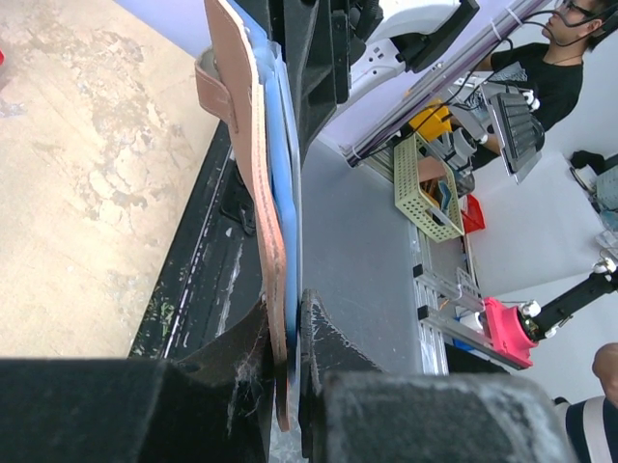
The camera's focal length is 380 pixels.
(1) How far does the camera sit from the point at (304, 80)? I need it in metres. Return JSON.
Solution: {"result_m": 0.194}
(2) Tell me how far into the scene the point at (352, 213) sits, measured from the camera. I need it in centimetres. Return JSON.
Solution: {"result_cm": 86.3}
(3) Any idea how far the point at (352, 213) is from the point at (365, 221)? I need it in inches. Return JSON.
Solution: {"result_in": 1.6}
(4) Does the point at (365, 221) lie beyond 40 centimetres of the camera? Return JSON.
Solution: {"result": true}
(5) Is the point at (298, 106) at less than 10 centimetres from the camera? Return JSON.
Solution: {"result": false}
